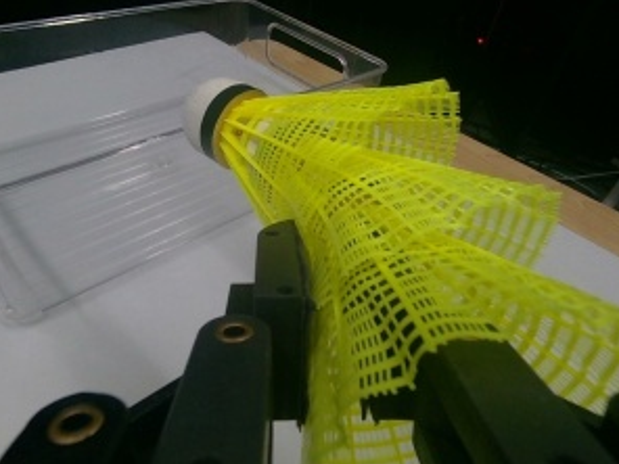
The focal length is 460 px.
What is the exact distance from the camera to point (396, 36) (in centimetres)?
141.2

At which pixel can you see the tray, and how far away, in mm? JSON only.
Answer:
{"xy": [80, 168], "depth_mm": 178}

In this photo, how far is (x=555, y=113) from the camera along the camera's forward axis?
4.896ft

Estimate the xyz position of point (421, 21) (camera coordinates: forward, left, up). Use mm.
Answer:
(1369, -332, 627)

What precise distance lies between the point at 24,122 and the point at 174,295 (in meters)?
0.186

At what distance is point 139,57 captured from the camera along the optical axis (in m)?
0.337

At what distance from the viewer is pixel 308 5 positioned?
1353 millimetres

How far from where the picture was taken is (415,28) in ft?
4.540

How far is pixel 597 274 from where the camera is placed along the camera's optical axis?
0.299 metres

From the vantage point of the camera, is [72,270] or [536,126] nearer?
[72,270]

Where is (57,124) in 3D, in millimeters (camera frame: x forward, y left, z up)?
(321, 185, 79)

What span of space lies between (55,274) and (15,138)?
13.4cm

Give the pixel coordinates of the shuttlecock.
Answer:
[385,218]

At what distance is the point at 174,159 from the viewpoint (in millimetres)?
217

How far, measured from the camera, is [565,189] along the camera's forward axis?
408 millimetres

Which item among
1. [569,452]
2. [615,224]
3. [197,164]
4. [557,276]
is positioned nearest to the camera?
[569,452]

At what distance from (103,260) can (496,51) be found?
1824 mm

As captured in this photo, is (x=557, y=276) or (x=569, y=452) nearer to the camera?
(x=569, y=452)

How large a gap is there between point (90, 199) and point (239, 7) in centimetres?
24.3
